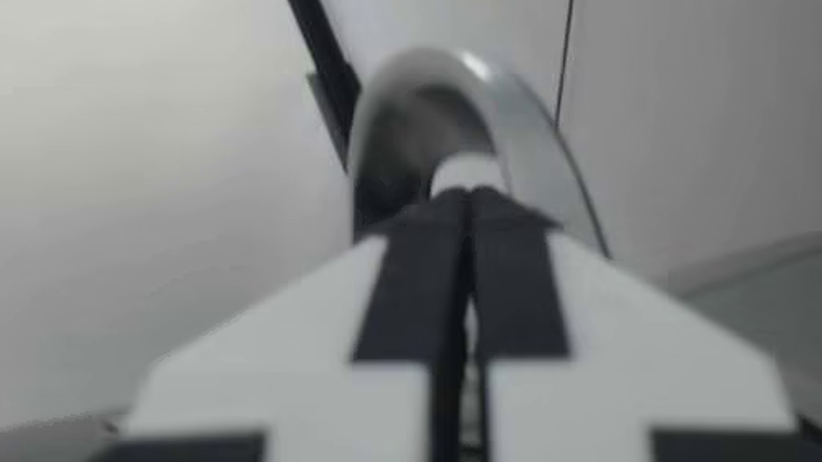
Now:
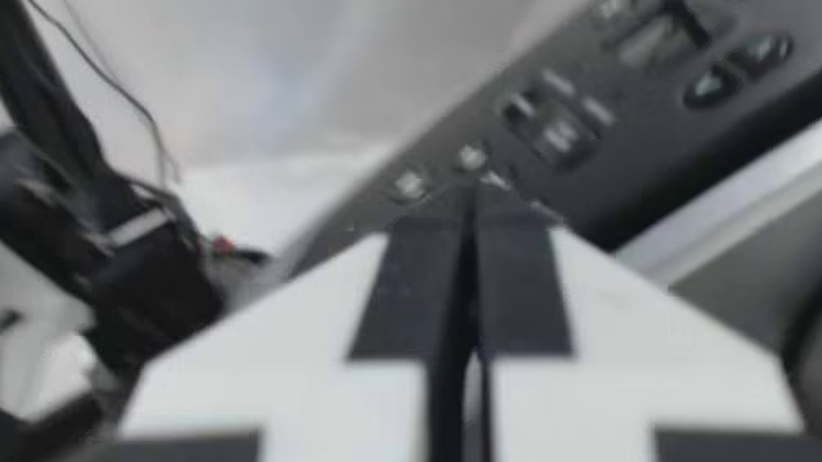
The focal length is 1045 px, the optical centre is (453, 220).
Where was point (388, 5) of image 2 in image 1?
hidden
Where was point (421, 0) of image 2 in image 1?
hidden
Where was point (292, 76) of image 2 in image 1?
out of view
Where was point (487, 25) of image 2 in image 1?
hidden
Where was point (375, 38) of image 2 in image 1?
out of view
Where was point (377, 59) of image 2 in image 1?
out of view
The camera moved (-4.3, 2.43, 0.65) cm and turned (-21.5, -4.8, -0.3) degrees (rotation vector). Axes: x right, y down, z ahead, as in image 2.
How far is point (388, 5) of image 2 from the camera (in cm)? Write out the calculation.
Same point in image 1: hidden, so can't triangulate
Estimated depth ≈ 84.8 cm
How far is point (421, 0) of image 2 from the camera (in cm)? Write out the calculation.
Same point in image 1: hidden, so can't triangulate
Estimated depth ≈ 84.5 cm
